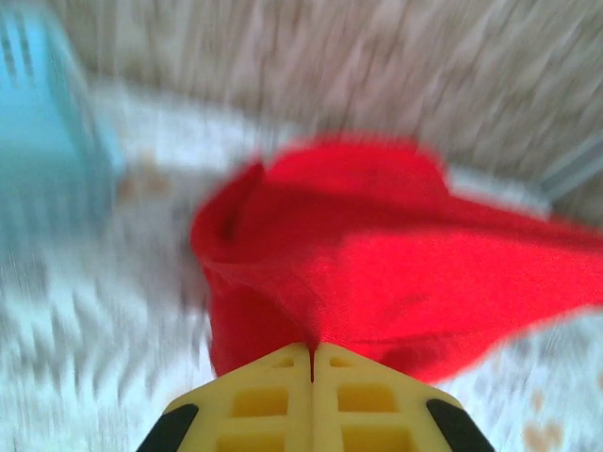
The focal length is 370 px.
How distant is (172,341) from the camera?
12.84 inches

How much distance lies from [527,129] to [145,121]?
0.656m

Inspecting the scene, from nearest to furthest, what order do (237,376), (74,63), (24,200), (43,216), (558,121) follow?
1. (237,376)
2. (24,200)
3. (43,216)
4. (74,63)
5. (558,121)

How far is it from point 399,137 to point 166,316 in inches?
19.24

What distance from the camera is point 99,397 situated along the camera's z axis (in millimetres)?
281

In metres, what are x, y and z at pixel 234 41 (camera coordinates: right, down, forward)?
(-0.088, -0.230, 0.454)

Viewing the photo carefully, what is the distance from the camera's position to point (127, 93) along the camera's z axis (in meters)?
0.467

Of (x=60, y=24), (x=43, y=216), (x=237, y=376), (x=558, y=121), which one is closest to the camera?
(x=237, y=376)

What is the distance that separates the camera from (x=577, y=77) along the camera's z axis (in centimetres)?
59.3

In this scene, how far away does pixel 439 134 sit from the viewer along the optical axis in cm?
65.3

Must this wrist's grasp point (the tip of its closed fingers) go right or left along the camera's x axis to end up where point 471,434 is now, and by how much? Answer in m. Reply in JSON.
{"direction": "right", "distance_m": 0.023}

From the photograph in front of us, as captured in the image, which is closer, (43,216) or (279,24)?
(43,216)

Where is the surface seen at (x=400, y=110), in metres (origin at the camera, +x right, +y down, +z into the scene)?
(0.156, -0.188, 0.593)

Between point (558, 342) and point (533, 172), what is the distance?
15.90 inches

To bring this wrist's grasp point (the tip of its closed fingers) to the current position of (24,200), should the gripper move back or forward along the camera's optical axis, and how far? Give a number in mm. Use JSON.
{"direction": "forward", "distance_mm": 175}

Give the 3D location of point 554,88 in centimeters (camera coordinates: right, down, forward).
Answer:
(41.6, -23.1, 60.4)

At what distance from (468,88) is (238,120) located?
0.363 m

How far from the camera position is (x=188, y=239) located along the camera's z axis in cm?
38.9

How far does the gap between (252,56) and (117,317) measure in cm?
35.2

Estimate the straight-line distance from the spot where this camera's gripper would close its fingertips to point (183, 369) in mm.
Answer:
264

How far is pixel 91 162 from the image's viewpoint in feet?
1.162

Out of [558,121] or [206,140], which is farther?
[558,121]

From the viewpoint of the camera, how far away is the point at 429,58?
20.46 inches

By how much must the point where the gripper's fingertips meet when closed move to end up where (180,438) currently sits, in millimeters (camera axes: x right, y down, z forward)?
(-21, -2, -39)

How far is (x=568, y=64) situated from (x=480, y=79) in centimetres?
14.3

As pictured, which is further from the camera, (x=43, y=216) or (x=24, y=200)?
(x=43, y=216)

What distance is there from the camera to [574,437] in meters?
0.466
